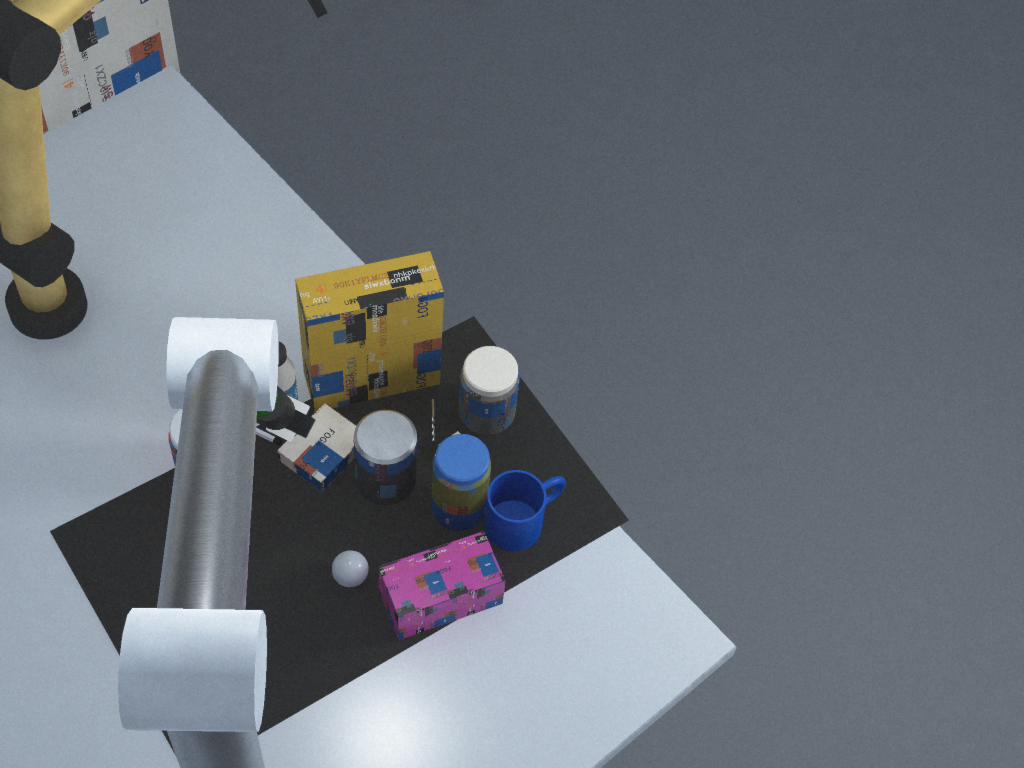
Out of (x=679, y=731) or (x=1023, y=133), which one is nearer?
(x=679, y=731)

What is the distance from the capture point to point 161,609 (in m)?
1.155

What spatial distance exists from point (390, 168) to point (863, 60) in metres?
0.996

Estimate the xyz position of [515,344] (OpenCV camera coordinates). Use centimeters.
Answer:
(0.6, -7.0, 280.0)

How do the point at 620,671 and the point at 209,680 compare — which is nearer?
the point at 209,680

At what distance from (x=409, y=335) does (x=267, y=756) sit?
0.515 metres

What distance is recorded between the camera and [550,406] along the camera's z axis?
107.78 inches

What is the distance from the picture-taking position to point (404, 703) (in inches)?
70.88

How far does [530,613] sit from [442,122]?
1.428 m

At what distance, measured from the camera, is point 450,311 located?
2.829 metres

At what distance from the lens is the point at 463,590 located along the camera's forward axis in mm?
1805

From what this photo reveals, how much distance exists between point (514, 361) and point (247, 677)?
863 mm

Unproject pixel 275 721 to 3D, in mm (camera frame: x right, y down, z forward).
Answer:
(-265, 378, 1779)

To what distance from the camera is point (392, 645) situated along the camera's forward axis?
1835 millimetres

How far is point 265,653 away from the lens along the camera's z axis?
46.88 inches

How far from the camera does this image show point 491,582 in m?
1.813

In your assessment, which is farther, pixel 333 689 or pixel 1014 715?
pixel 1014 715
